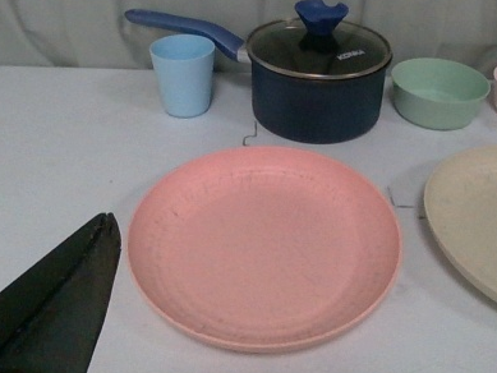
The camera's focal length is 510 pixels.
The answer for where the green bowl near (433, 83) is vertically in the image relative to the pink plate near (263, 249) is up.
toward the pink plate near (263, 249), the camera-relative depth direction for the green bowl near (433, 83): closer
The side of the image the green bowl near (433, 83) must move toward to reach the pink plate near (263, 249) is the left.
